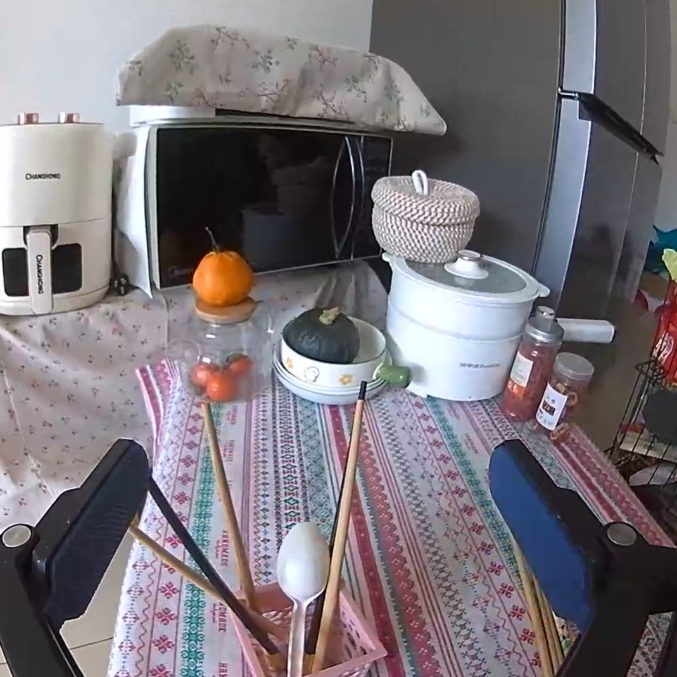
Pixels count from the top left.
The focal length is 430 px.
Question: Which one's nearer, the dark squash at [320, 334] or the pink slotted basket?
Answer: the pink slotted basket

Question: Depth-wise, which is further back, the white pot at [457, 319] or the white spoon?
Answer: the white pot

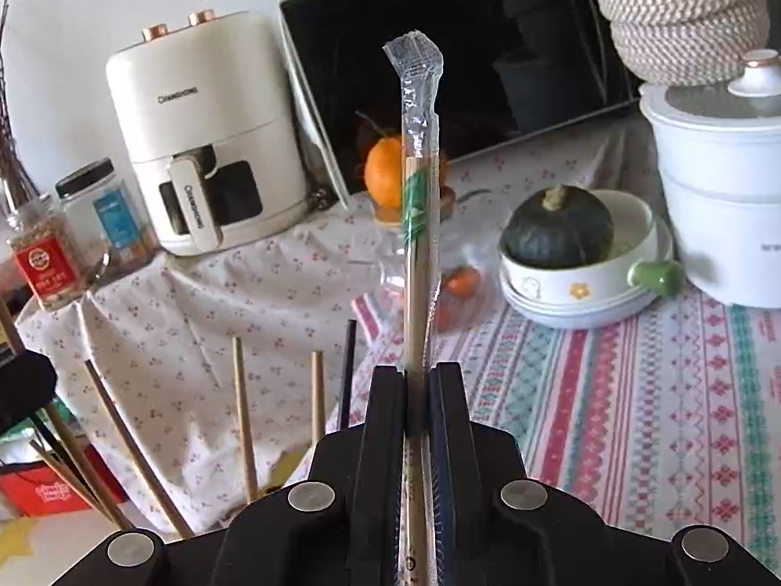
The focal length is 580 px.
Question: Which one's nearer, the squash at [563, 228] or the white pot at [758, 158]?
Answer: the white pot

